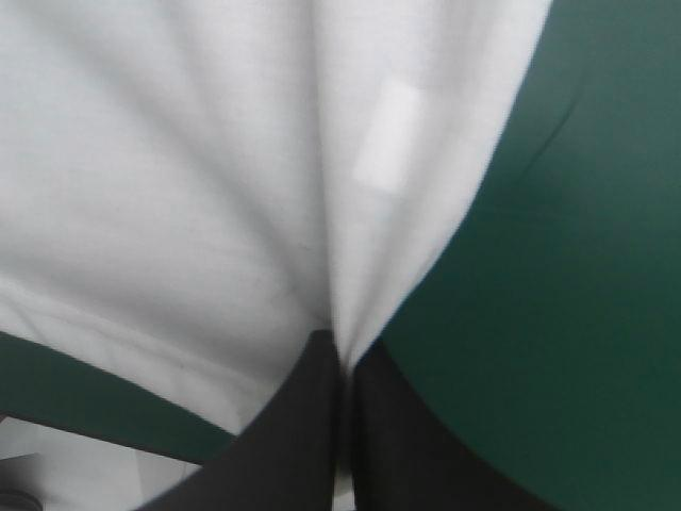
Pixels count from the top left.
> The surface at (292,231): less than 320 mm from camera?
Yes
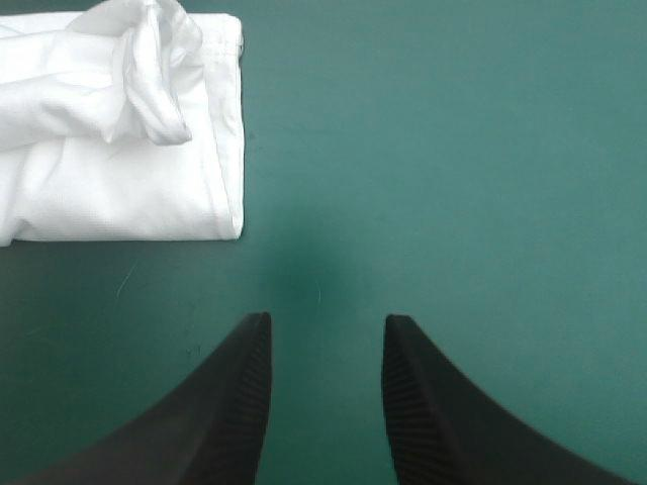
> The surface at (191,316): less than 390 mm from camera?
Yes
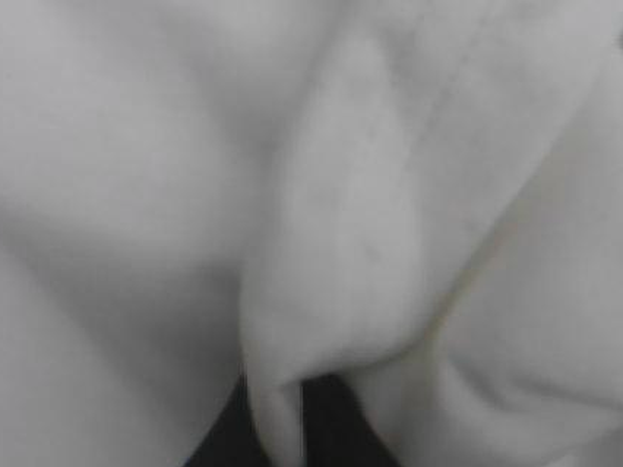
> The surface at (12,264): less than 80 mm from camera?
No
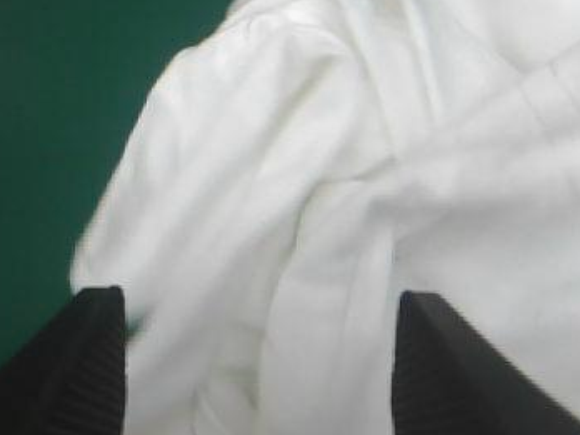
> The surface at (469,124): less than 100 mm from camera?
No
